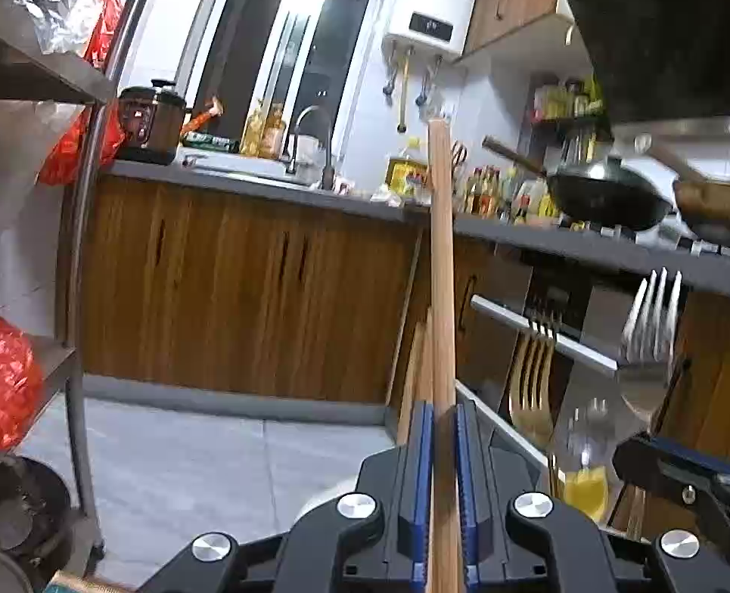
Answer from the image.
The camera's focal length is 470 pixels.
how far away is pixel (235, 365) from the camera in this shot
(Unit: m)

The range from the camera to pixel (235, 365) is 1.499 meters.

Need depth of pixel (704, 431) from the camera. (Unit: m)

Relative to the camera, pixel (704, 431) sits at a depth of 0.464 meters.

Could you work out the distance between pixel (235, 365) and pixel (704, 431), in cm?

Taking depth into account, pixel (235, 365) and pixel (704, 431) are 134.9 centimeters apart.

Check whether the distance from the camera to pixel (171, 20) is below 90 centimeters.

No

